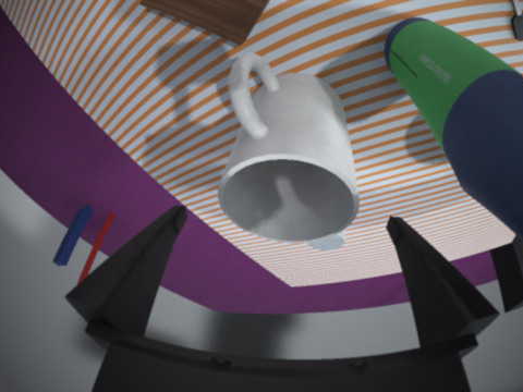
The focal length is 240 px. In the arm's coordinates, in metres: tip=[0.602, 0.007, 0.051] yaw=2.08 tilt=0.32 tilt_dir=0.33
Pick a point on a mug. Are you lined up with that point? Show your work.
Mug: at (293, 134)
Spot straight below the gripper: (298, 107)
Error right in the image ≈ -0.002 m
Error up in the image ≈ 0.030 m (measured parallel to the ground, though from here the point appears below the landing spot)
Image right, in the arm's axes = (cos(yaw), sin(yaw)) = (cos(2.08), sin(2.08)) = (-0.487, 0.873)
Image up, in the arm's axes = (-sin(yaw), cos(yaw)) = (-0.873, -0.487)
Move = error right · image right + error up · image up = -0.002 · (-0.487, 0.873) + 0.030 · (-0.873, -0.487) = (-0.025, -0.016) m
New position = tip + move = (0.602, 0.007) + (-0.025, -0.016) = (0.577, -0.009) m
Distance to move = √((-0.025)² + (-0.016)²) = 0.030 m
Lined up (within 0.02 m)? 0.030 ≥ 0.02, so no
